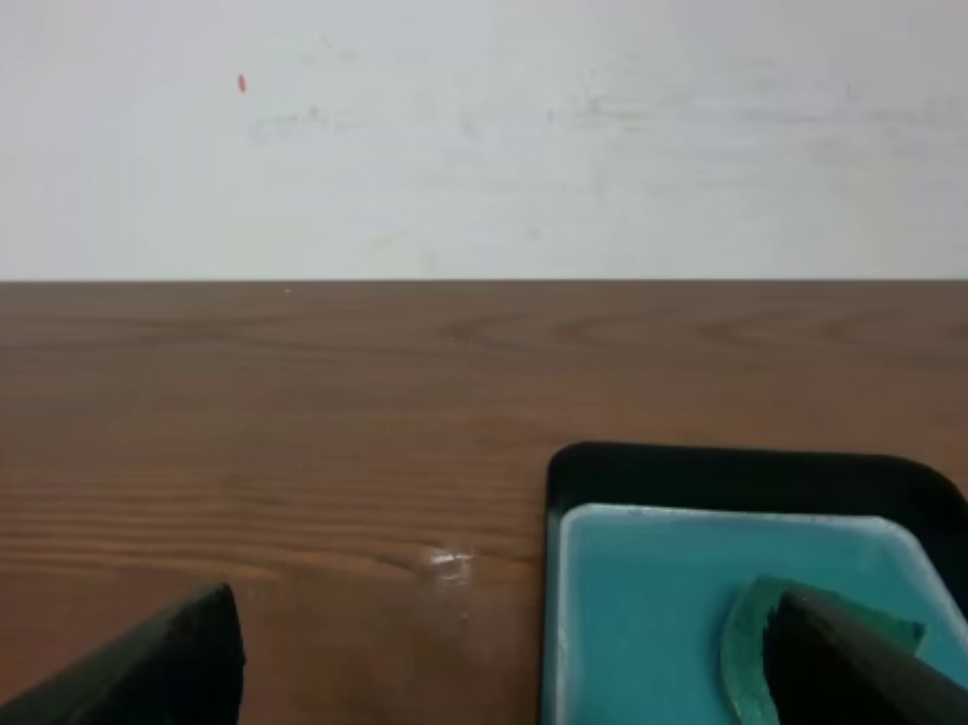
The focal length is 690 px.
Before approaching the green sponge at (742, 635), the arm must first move 9cm to the right and 14cm down.
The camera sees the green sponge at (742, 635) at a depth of 27cm.
